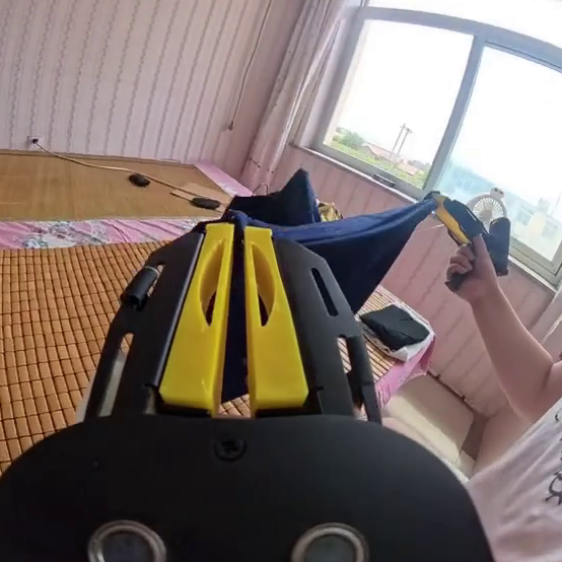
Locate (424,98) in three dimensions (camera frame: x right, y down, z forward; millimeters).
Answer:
(1119, -1268, 1693)

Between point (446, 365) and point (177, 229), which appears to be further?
point (446, 365)

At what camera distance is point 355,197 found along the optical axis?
2.083 metres

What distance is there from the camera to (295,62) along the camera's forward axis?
1.910m

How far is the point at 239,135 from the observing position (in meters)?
2.312

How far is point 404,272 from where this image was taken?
6.242 ft

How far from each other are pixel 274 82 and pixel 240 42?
0.518 m

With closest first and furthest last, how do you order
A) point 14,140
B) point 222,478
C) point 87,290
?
point 222,478, point 87,290, point 14,140

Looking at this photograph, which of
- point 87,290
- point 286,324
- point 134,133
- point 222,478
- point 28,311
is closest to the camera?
point 222,478

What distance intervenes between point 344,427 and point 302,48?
2.610 m

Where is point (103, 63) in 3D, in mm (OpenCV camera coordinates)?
(-1113, -1346, 1216)

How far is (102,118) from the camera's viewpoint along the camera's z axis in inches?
57.37

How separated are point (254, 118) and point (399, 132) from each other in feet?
4.204

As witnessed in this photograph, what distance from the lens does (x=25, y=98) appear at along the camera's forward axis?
3.353 ft

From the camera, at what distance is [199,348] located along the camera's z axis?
0.073 meters

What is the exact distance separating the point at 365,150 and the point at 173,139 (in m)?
1.564

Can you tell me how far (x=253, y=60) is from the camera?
1.884 meters

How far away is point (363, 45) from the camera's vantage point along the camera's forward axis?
1.848 meters

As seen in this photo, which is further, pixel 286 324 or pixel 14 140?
pixel 14 140

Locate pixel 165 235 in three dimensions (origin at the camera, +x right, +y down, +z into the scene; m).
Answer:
(-0.480, -0.178, 1.115)

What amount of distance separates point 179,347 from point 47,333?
712 millimetres

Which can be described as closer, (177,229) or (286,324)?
(286,324)

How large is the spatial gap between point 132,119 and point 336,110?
169.2cm
